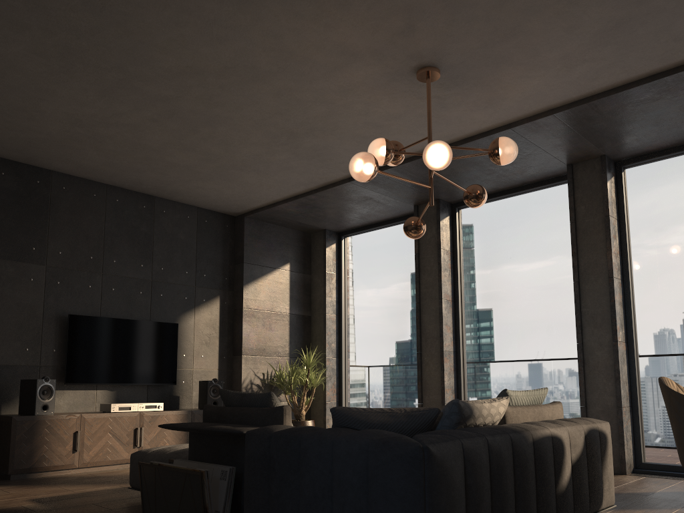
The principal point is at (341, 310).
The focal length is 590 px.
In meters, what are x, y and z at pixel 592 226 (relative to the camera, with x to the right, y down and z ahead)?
(2.44, -0.82, 5.73)

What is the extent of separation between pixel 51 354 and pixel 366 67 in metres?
4.20

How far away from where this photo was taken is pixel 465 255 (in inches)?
276

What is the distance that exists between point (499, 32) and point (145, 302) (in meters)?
4.74

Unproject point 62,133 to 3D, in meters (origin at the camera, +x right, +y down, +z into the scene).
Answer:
(-2.51, -1.58, 5.29)

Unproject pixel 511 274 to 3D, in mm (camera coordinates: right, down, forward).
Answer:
(1889, -406, 6581)

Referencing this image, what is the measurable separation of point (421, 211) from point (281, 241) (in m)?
2.03

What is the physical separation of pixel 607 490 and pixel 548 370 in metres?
2.84

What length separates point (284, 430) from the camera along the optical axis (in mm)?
2824

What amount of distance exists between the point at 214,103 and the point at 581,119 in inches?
120

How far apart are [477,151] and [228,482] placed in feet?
12.9

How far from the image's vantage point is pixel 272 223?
801cm

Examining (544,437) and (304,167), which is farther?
(304,167)

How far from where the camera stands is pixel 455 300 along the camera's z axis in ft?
23.0

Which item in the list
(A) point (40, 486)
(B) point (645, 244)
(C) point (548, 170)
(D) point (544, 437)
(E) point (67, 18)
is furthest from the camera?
(C) point (548, 170)

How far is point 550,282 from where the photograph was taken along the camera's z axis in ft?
20.5

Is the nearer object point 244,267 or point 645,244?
point 645,244

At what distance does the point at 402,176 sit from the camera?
6238mm

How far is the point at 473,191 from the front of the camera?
4671 millimetres

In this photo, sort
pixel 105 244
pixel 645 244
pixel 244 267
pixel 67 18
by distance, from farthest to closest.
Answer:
pixel 244 267 > pixel 105 244 > pixel 645 244 > pixel 67 18

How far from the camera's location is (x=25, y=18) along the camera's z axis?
11.9 feet

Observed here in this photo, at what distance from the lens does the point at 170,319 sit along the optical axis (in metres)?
6.99

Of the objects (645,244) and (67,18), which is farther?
(645,244)
